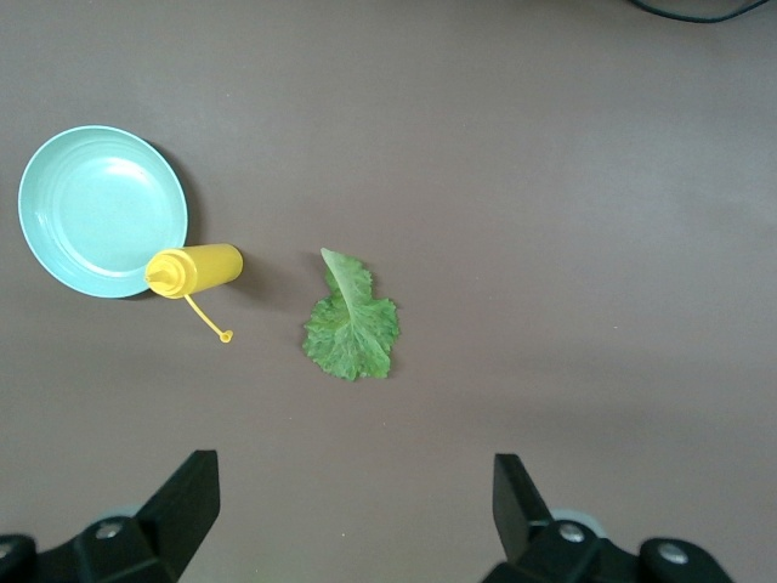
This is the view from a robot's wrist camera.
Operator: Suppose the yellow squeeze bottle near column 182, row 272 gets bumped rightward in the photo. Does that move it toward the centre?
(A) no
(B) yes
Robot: B
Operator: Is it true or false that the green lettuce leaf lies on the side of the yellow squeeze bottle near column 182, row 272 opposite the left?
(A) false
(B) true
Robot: B
